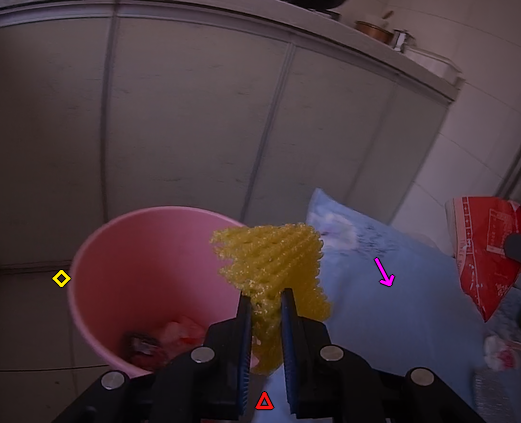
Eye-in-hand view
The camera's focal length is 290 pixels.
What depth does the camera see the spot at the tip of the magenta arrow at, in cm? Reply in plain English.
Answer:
34.5 centimeters from the camera.
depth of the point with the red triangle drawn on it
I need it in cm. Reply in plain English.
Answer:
The camera is 19.4 centimeters from the point with the red triangle drawn on it.
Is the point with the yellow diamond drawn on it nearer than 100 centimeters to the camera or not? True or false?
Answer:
true
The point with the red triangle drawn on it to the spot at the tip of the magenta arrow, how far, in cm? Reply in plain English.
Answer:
I'd say 22.9 centimeters.
